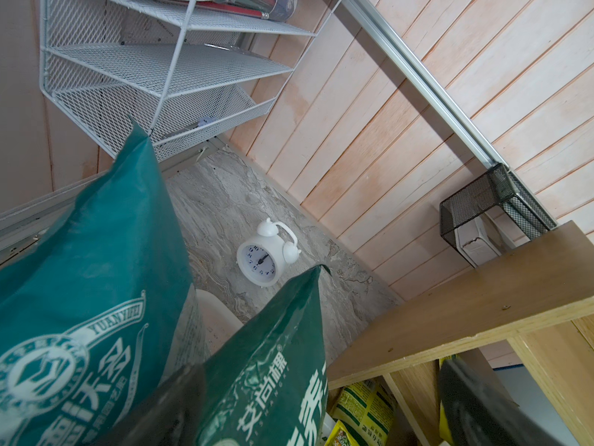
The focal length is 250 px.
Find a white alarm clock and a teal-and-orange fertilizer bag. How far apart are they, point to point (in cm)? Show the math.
White alarm clock: at (265, 254), depth ≈ 42.2 cm
Teal-and-orange fertilizer bag: at (89, 329), depth ≈ 9.7 cm
Offset across the image ≈ 1.0 cm
Depth offset = 42.2 - 9.7 = 32.5 cm
Total distance = sqrt(offset across the image^2 + depth offset^2) = sqrt(1.0^2 + 32.5^2) = 32.5 cm
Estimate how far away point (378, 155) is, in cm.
55.4
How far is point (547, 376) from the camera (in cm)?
20.7
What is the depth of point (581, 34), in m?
0.38
